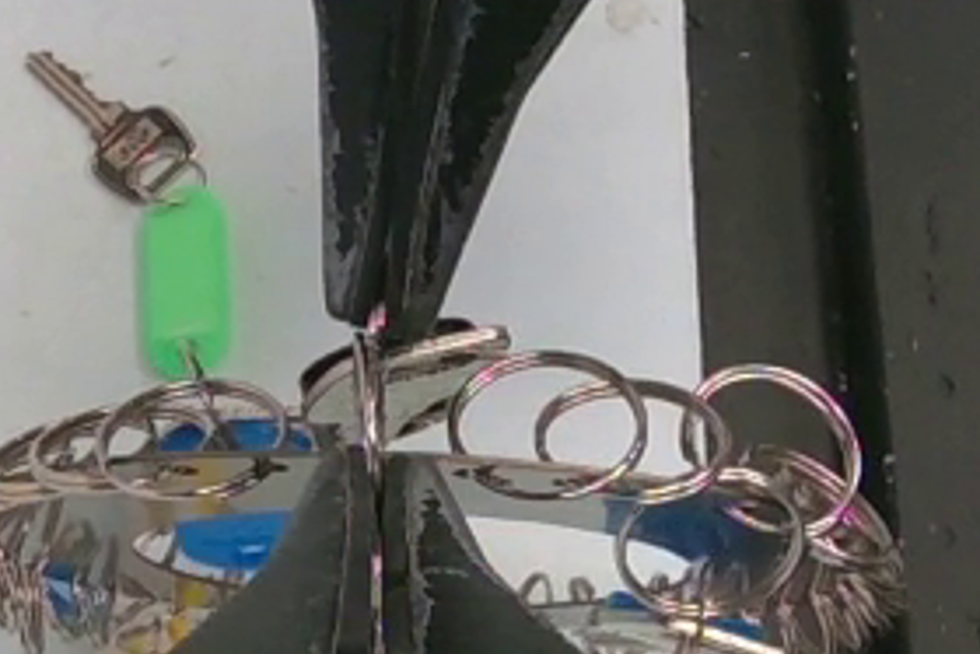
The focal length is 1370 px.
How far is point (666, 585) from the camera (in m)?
0.184
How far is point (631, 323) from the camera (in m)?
0.332
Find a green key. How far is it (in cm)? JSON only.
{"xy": [183, 232], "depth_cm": 33.6}
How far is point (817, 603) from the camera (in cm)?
19.5
